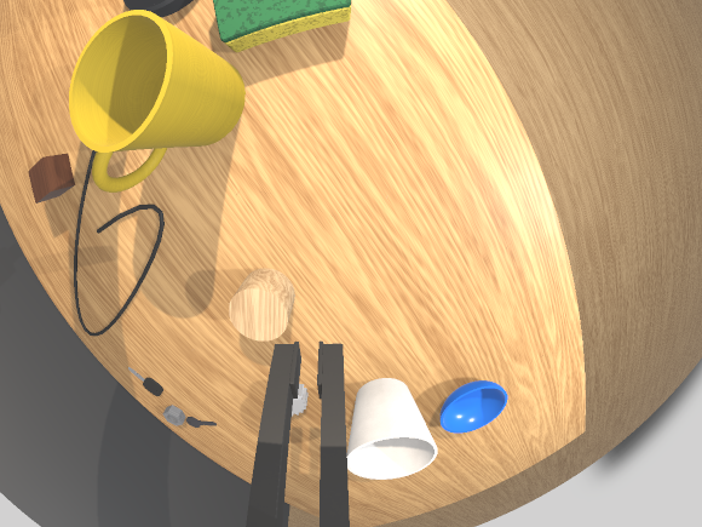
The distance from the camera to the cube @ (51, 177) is 0.162 m.
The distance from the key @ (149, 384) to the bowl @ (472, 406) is 0.398 m.
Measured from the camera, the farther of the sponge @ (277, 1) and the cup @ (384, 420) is the cup.
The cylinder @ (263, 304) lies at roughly 0.204 m from the camera.
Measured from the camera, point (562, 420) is 0.353 m away.
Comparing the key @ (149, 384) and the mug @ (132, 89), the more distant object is the key.
